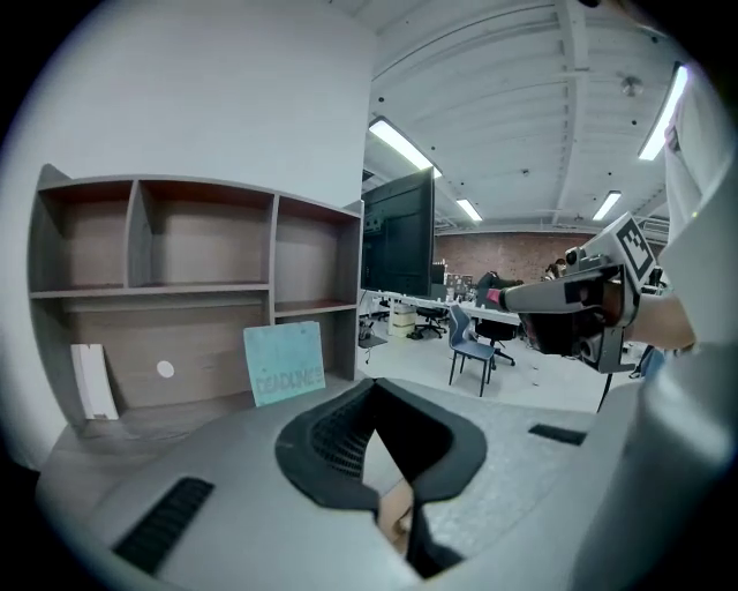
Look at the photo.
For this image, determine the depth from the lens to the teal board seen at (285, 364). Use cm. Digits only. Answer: 35.8
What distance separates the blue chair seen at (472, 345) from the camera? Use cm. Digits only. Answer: 167.1
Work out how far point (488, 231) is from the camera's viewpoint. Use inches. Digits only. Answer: 167.7
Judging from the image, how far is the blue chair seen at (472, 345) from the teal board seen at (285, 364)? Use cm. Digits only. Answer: 187.8
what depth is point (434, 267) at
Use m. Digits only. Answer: 2.535
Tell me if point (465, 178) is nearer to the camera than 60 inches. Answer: No
